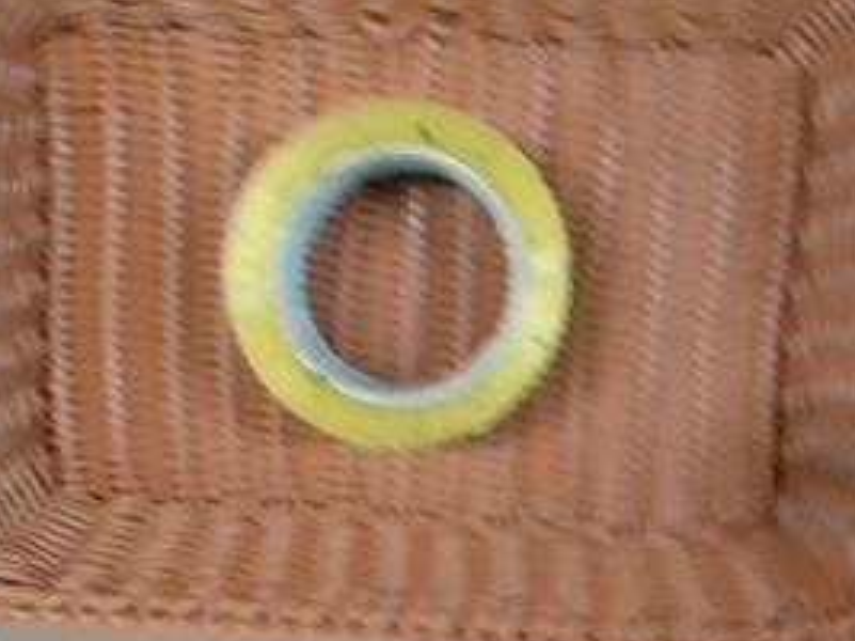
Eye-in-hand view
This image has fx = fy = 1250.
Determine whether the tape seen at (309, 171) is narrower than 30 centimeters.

Yes

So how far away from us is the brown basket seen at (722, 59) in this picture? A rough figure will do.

44 centimeters

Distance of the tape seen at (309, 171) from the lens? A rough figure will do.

40 centimeters

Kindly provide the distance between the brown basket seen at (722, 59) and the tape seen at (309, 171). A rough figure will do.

15 centimeters

